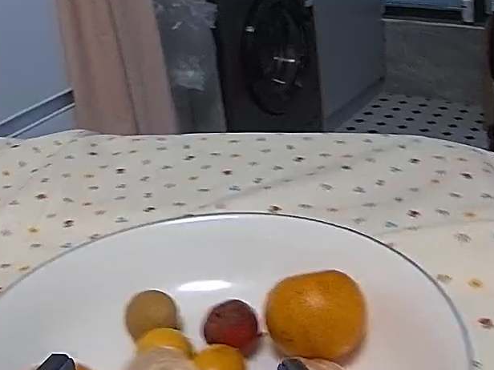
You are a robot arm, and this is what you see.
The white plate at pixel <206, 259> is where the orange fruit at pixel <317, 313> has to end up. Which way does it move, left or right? Left
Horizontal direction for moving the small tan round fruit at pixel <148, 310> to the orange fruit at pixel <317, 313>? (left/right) Right
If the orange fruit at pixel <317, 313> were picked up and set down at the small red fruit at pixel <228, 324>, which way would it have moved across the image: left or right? Left
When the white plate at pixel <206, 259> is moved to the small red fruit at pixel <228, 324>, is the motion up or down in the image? Down
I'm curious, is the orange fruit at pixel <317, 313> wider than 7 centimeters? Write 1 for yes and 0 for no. 0
